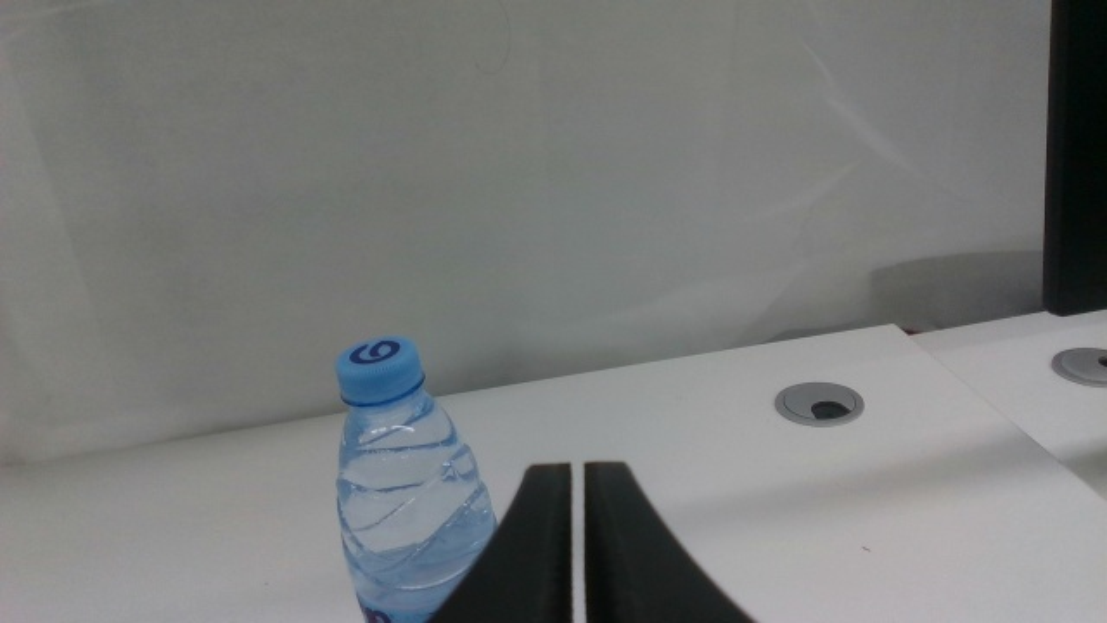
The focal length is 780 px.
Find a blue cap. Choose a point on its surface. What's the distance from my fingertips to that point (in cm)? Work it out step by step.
Where the fingertips would meet: pixel (590, 526), depth ≈ 11.9 cm
Blue cap: pixel (377, 366), depth ≈ 27.5 cm
Forward = object depth − fingertip depth = 27.5 − 11.9 = 15.6 cm
Right of the fingertips ≈ -6.5 cm
Down from the fingertips ≈ -1.4 cm
Straight-line distance = √(forward² + right² + down²) = √(15.6² + (-6.5)² + (-1.4)²) = 17.0 cm
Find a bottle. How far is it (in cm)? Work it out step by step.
Location: (417, 520)
Opposite edges: (337, 497), (474, 458)
Apparent span = √((474 − 337)² + (497 − 458)²) = 142 px
Real span ≈ 5.5 cm
Depth = focal length × real span / apparent span = 780 × 5.5 / 142 = 30.2 cm
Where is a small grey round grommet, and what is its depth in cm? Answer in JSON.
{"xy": [813, 404], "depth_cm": 53.2}
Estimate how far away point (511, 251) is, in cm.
59.3
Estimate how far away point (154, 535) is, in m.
0.497
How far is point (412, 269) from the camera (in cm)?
58.5
